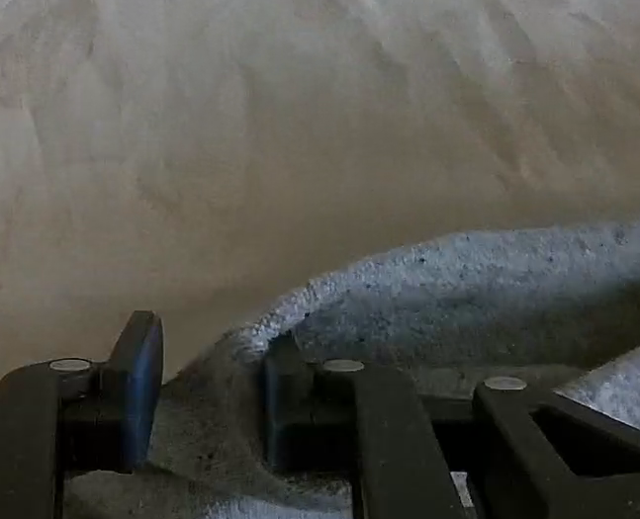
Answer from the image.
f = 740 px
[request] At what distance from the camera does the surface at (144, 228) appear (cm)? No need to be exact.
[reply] around 20 centimeters
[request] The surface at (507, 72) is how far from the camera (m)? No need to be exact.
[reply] around 0.23 meters
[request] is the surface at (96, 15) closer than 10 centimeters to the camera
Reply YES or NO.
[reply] NO
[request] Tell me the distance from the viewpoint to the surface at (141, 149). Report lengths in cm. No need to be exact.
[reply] around 21 centimeters
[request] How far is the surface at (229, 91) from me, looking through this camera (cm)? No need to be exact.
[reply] around 22 centimeters
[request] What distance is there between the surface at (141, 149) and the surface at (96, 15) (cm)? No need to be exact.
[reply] around 6 centimeters
